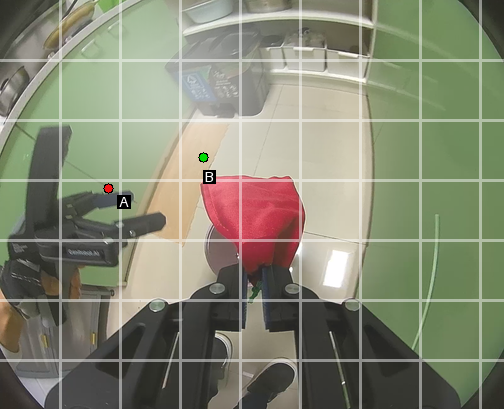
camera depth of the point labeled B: 85.8 centimeters.
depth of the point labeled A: 60.2 centimeters.
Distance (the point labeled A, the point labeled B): 44.9 centimeters.
